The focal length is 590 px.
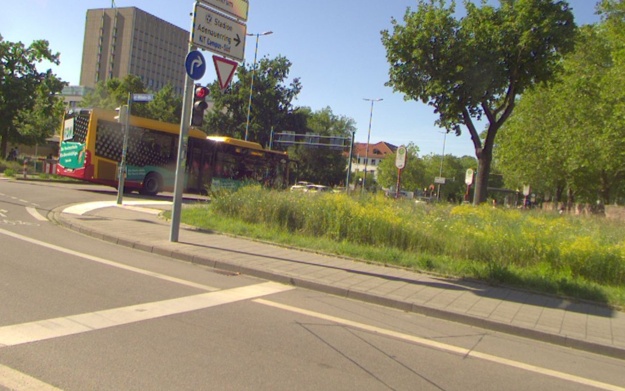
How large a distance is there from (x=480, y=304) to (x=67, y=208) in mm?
11887

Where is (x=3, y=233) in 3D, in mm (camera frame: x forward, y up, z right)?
(10855, -706, -6031)

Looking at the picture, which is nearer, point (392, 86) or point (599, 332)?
point (599, 332)

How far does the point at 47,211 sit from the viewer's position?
15.3m

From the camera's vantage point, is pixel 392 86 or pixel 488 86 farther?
pixel 392 86

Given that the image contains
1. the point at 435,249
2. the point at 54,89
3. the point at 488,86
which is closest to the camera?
the point at 435,249

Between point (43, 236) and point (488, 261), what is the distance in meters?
9.25

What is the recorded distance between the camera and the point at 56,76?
5300 centimetres

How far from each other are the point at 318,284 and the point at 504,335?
283 centimetres

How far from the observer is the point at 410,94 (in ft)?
87.7

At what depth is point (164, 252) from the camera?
10.9 metres

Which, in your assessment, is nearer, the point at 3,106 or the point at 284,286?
the point at 284,286

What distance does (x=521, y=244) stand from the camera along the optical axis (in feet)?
42.3

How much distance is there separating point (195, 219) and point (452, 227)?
6658mm

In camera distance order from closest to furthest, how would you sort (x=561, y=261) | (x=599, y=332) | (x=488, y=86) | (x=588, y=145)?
(x=599, y=332)
(x=561, y=261)
(x=488, y=86)
(x=588, y=145)

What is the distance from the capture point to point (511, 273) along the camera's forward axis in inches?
457

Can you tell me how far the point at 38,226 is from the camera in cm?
1255

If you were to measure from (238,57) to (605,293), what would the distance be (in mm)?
8279

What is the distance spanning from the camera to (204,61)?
1200cm

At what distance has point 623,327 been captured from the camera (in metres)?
9.21

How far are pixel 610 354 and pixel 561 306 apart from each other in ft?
7.75

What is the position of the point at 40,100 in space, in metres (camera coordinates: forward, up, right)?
(43.46, 7.09, -21.07)

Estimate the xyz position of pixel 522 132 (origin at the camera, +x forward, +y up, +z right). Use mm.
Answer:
(57338, 5621, 19180)
